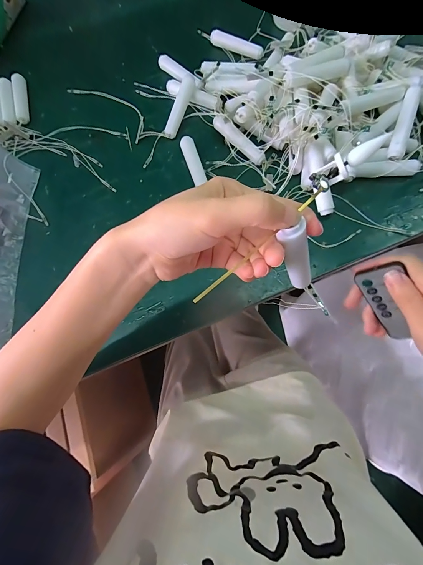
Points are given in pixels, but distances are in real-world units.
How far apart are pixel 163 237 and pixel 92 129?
13.81 inches

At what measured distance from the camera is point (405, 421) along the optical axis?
511 mm

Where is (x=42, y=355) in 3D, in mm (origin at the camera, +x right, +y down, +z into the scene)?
(-125, 54, 202)

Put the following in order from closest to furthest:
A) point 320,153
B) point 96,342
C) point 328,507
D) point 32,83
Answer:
point 96,342 → point 328,507 → point 320,153 → point 32,83

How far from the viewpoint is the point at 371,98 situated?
0.347 metres

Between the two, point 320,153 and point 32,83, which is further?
point 32,83

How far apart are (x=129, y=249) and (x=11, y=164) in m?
0.303

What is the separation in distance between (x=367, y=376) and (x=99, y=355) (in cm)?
60.3

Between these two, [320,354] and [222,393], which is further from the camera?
[320,354]

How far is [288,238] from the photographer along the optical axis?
16.9cm

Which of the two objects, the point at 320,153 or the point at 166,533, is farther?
the point at 320,153

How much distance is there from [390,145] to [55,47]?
552 millimetres

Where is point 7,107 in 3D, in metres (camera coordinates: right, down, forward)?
(-0.310, -0.266, 0.415)

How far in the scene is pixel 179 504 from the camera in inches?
9.98

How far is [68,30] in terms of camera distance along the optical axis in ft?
1.562

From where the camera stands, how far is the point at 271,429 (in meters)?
0.407

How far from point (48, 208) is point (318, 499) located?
0.467 metres

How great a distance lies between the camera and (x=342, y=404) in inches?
27.46

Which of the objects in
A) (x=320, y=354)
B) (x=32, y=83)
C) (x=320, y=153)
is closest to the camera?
(x=320, y=153)

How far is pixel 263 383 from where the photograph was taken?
513 mm

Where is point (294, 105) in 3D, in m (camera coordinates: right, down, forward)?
(0.102, -0.216, 0.333)

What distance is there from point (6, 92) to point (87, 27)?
0.200 meters

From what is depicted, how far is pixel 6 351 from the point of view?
0.696 feet
